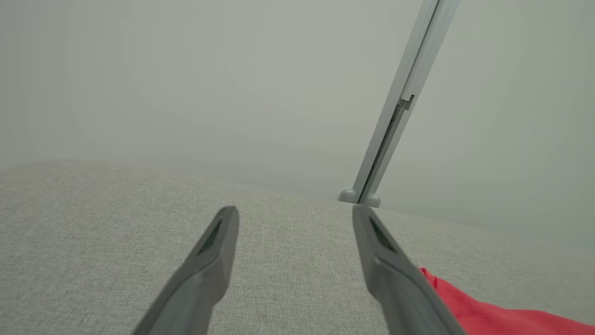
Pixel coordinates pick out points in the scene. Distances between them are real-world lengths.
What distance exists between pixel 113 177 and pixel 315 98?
0.435 metres

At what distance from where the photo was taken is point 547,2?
1.892 ft

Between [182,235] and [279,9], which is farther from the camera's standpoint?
[279,9]

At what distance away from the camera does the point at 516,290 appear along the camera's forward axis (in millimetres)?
294

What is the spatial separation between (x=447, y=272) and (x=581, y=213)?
842 millimetres

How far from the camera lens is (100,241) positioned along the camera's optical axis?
23.6cm

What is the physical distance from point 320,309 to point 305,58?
1.720 ft

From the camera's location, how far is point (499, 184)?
742 millimetres

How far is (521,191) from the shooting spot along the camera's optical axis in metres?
0.752

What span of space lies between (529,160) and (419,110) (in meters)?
0.342

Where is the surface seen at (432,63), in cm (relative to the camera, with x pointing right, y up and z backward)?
(29.1, 22.3, -62.3)

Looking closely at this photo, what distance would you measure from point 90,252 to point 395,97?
0.624 metres

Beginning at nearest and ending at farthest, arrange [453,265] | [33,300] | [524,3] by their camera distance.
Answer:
[33,300], [453,265], [524,3]

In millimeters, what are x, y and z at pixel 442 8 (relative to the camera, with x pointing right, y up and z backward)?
(292, 319, -584)

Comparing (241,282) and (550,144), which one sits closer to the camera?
(241,282)

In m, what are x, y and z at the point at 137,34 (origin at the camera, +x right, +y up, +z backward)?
(-0.316, 0.263, -0.587)

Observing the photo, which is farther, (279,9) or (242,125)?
(242,125)

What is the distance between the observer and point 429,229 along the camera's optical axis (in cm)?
39.4

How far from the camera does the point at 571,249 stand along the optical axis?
47.5 centimetres

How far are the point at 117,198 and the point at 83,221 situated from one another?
0.047 metres

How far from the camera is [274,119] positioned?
2.177 feet

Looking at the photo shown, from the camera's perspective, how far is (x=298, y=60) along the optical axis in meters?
0.616

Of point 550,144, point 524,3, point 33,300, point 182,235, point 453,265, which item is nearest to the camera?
point 33,300
